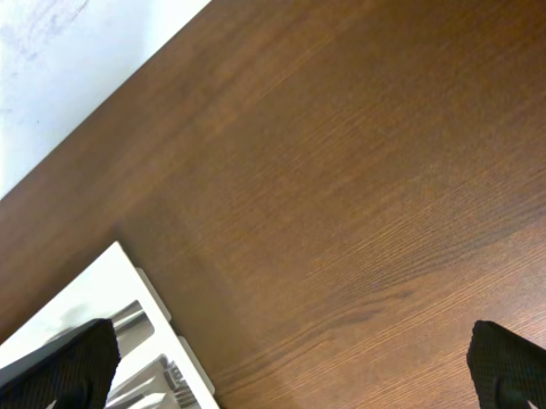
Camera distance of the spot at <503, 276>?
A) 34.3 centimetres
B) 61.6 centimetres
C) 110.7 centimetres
A
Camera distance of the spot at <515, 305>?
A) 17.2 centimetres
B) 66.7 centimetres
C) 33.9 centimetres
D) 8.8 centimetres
C
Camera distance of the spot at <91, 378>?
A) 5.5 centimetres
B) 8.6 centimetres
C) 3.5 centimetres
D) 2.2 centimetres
B
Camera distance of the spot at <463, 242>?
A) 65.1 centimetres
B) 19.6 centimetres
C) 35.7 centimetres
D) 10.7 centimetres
C
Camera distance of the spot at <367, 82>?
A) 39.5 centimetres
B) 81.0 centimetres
A
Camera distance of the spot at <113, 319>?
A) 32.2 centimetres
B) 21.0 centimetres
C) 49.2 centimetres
C
